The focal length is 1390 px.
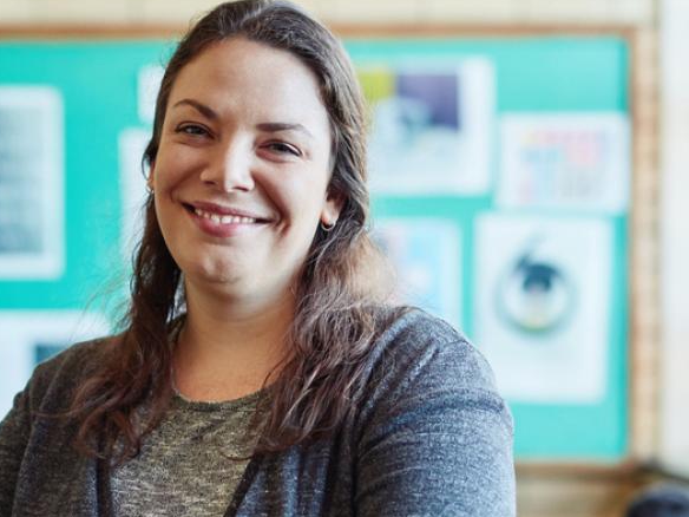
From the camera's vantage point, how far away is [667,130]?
3.97m

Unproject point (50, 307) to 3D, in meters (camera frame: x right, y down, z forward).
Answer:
(-0.81, 0.14, 3.81)

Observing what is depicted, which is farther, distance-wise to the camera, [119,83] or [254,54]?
[119,83]

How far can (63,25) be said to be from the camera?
3.77 m

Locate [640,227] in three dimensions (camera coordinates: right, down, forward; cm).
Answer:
(82, -9, 395)

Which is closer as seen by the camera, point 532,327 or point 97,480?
point 97,480

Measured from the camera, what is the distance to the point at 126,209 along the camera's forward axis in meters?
3.77

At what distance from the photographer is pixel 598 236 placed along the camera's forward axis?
3.93 metres

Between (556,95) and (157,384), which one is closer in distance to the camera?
(157,384)

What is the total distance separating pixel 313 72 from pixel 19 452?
0.47m

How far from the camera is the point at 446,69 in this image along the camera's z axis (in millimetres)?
3865

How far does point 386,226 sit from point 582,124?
61 centimetres

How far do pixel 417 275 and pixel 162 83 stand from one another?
101 inches

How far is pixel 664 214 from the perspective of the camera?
398 centimetres

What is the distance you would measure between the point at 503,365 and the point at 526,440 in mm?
223

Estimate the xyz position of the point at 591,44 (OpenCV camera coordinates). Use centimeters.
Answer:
(69, -60, 391)

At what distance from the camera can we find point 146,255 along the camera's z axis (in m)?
1.44

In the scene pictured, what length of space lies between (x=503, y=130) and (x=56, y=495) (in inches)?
109

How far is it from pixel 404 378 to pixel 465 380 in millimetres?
54

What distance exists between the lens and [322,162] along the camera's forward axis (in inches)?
50.6

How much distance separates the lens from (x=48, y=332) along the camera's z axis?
3.82 meters
